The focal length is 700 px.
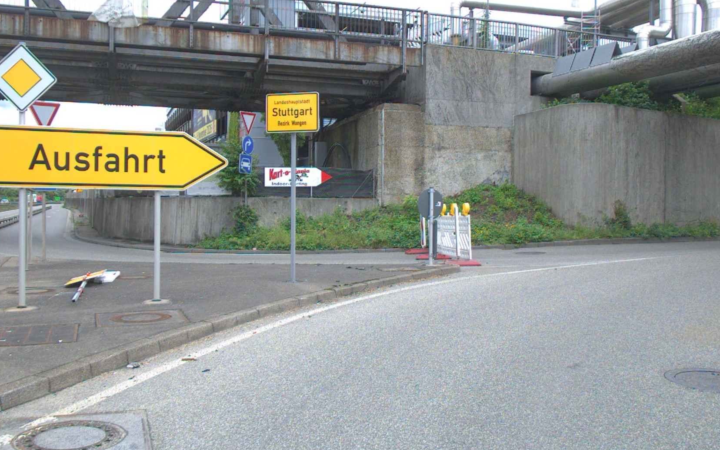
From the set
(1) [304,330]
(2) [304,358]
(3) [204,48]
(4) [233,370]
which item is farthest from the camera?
(3) [204,48]

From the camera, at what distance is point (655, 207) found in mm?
24168

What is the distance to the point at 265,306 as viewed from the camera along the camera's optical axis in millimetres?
9144

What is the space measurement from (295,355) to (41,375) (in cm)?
242

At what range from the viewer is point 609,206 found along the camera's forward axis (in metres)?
23.4

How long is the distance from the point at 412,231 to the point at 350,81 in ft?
33.8

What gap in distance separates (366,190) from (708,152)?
12.2 meters

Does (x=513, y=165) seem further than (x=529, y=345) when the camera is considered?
Yes

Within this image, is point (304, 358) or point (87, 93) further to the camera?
point (87, 93)

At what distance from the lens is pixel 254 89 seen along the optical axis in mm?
25838

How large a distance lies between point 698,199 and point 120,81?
67.9ft

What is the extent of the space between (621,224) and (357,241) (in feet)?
27.5

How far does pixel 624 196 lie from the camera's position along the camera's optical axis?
932 inches

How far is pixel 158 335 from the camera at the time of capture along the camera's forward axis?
7.30 metres

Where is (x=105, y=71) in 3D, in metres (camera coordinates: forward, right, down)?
(24.48, -9.00, -5.18)

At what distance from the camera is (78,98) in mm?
29295

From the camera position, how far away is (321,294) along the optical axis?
10370 mm

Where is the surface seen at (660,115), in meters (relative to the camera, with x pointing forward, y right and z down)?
(24.18, 10.29, -3.59)

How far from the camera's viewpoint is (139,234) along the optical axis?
2638 cm

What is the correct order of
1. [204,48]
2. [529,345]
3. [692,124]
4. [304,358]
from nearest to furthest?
[304,358] → [529,345] → [204,48] → [692,124]

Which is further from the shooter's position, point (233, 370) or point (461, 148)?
point (461, 148)

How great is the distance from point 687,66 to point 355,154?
39.7 feet

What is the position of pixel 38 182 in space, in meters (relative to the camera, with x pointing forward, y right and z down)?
(8.85, -4.11, -0.52)
